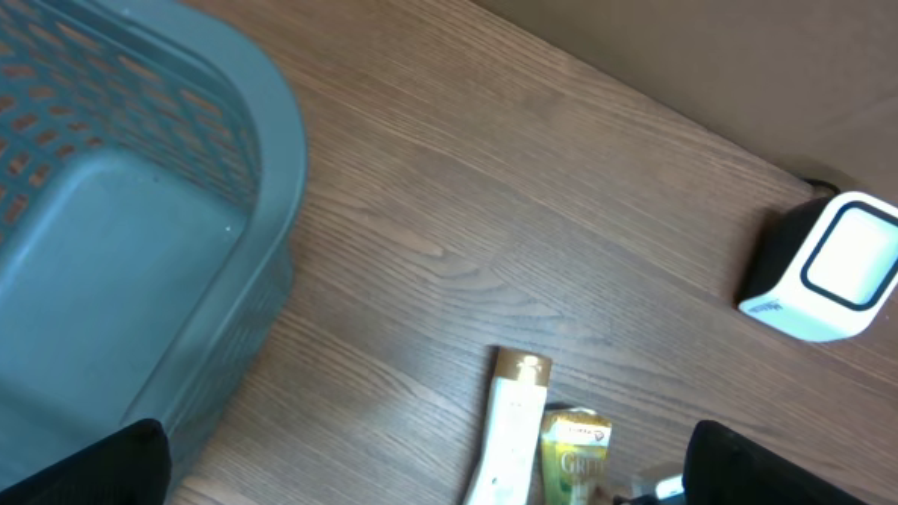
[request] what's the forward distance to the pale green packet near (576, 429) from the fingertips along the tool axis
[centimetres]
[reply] 25.1
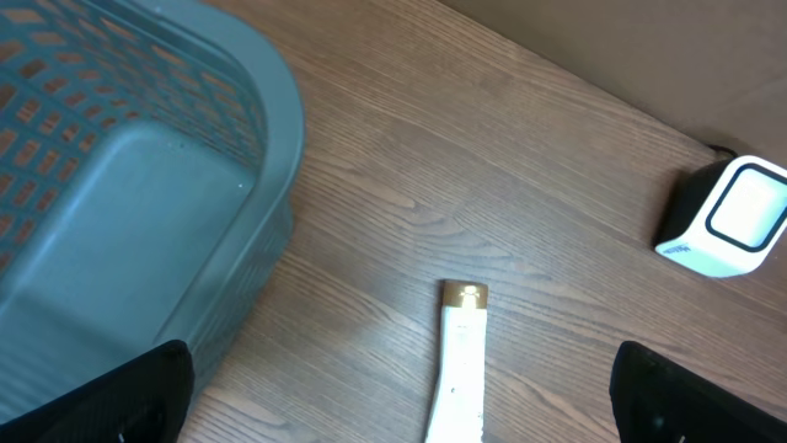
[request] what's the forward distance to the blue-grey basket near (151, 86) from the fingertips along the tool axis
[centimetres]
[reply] 27.3
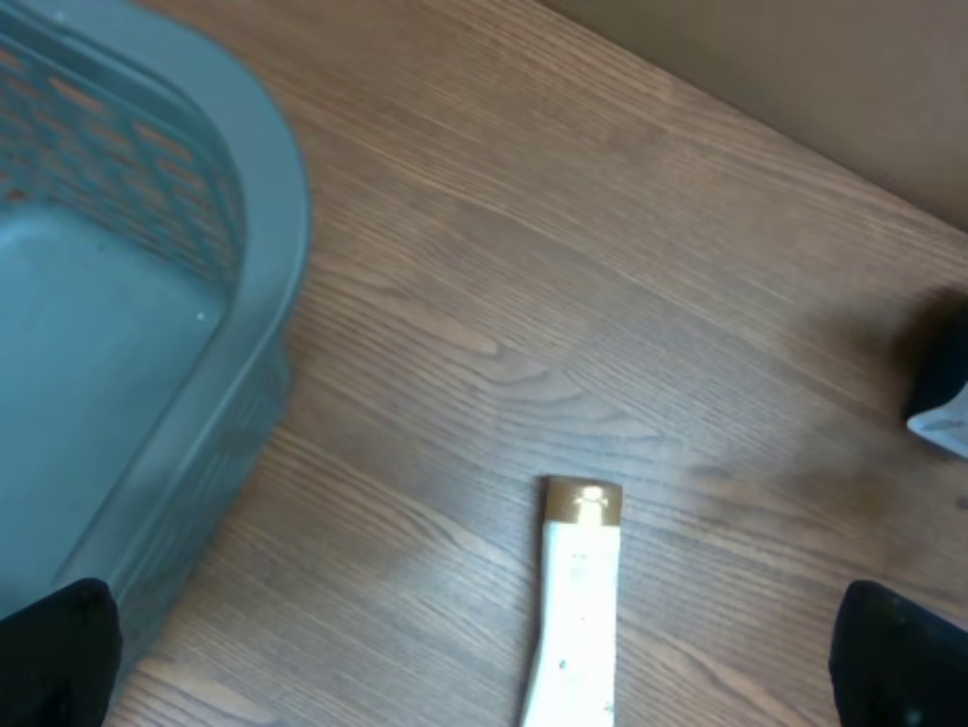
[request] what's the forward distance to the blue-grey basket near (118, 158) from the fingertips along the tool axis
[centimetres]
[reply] 22.6
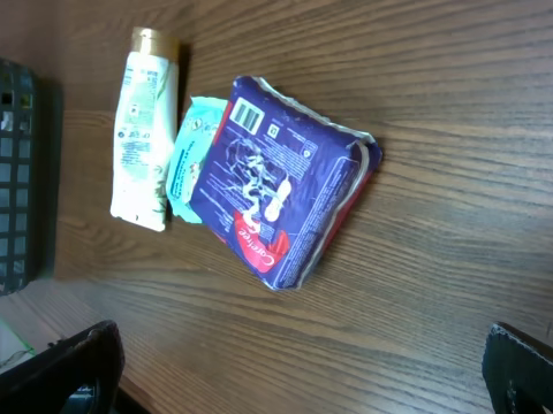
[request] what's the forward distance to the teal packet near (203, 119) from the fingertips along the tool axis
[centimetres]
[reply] 29.1
